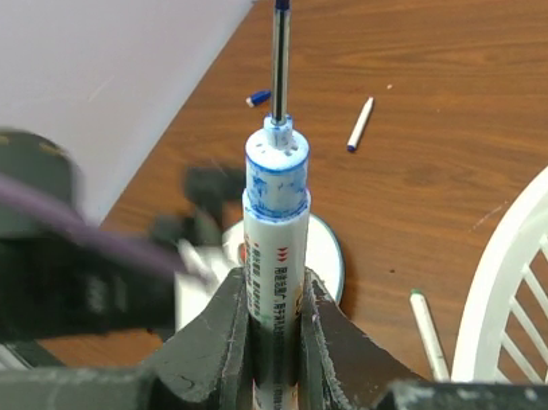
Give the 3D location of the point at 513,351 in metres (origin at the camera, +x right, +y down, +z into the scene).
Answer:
(0.142, 0.087, 0.307)

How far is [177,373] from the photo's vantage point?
0.08m

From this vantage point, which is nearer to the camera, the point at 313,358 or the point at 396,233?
the point at 313,358

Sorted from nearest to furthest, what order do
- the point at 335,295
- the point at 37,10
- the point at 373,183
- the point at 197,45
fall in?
the point at 335,295
the point at 373,183
the point at 37,10
the point at 197,45

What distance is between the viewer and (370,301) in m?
0.51

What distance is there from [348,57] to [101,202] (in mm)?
452

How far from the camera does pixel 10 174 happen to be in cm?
21.8

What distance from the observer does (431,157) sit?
1.869ft

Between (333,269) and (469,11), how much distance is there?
0.39 m

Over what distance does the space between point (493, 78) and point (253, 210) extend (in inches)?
22.63

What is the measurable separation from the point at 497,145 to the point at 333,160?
192mm

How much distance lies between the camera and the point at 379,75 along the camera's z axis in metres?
0.69

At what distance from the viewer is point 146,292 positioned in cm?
28.5

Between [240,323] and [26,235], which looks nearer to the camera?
[240,323]

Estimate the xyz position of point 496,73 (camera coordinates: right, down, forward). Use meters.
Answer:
(0.249, -0.147, 0.590)

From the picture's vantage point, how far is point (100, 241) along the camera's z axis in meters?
0.23

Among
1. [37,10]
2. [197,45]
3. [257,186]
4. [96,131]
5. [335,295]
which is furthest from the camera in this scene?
[197,45]

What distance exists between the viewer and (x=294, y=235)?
0.09 metres

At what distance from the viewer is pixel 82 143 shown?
32.97 inches

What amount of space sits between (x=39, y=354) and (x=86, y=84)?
0.41 metres

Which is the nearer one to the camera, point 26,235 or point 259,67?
point 26,235

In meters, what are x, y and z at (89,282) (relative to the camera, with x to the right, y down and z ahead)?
(-0.094, 0.040, 0.268)

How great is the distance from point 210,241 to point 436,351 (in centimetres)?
25.0
